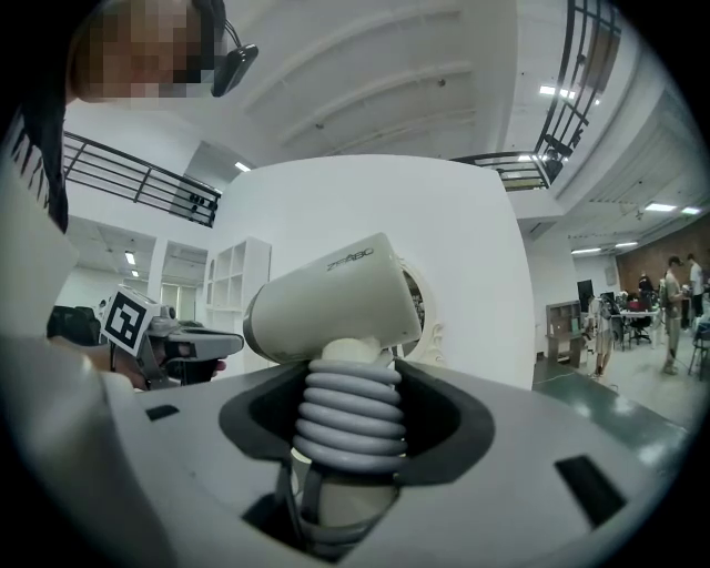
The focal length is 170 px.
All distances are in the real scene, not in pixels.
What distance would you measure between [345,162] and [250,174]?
196.6 cm

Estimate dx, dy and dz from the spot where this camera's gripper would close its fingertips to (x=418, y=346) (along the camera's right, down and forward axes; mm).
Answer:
(343, 283, 692)

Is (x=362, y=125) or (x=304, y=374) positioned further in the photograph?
(x=362, y=125)

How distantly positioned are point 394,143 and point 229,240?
4.854 m

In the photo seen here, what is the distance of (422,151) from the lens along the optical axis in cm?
399.1

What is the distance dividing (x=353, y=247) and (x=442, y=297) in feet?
2.717

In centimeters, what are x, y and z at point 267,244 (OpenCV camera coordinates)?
(-81.9, -35.4, 148.3)

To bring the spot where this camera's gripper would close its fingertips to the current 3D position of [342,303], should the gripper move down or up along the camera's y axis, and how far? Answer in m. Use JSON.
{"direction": "up", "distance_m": 0.041}

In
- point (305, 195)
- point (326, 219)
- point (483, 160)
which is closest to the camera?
point (326, 219)

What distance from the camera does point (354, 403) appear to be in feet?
0.244

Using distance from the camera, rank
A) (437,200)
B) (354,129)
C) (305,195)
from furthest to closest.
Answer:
1. (354,129)
2. (305,195)
3. (437,200)

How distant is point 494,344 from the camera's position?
646 mm

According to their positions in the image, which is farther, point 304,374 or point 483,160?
point 483,160

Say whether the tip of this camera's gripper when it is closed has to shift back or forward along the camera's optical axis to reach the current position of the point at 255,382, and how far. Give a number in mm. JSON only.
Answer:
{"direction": "back", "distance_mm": 39}

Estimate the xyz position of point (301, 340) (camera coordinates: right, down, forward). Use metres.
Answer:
(-0.033, 0.037, 0.101)

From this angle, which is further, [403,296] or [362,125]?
[362,125]

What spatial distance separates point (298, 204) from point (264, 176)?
110.4 centimetres

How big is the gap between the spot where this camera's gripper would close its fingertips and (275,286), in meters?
0.070

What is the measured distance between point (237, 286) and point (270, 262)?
367 millimetres

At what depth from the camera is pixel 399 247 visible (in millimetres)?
923

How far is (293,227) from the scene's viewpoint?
138.0cm

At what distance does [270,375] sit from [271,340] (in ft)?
0.113

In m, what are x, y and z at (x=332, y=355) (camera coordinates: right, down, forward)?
(-0.012, 0.042, 0.091)

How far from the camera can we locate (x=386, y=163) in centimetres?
105.5

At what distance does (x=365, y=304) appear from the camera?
0.302 feet

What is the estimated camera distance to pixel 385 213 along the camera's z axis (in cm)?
99.3

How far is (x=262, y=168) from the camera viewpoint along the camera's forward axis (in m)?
1.991
